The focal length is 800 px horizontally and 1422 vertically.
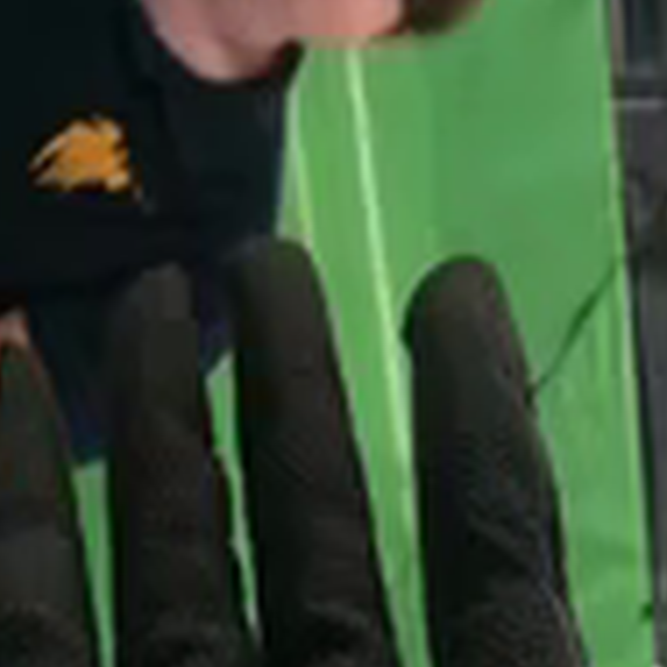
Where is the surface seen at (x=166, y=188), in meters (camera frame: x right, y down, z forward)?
(-0.142, -0.068, 0.677)

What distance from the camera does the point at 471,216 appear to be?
1.493 m

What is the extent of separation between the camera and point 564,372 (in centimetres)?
156.0

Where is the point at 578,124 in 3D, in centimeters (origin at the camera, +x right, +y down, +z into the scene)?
(42.8, -20.4, 148.9)

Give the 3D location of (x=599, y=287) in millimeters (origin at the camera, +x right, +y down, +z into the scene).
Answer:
(486, -44, 1539)

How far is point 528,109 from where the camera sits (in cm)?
147.5

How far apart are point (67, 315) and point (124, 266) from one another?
5.5cm

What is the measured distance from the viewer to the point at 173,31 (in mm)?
652

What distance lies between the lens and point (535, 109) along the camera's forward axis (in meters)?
1.477

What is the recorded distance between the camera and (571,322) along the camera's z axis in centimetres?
154.6

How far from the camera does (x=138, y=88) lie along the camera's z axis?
0.662m

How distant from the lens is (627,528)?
164.1 cm

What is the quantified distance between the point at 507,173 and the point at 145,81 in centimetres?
94.9

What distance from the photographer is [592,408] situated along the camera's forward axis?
1.579 meters

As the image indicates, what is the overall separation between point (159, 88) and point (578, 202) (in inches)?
40.35
